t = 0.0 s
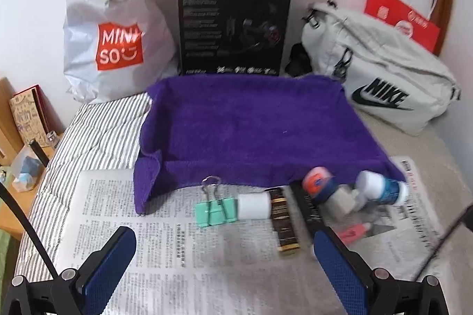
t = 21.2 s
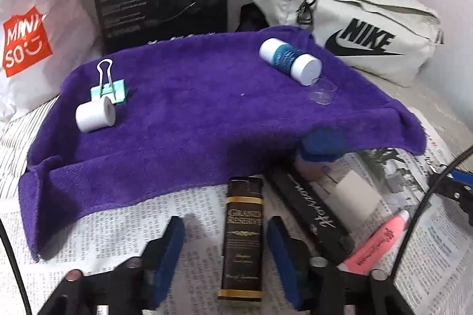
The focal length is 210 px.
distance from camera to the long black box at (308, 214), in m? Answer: 0.120 metres
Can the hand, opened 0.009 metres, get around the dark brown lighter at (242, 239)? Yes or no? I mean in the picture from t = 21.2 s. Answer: no
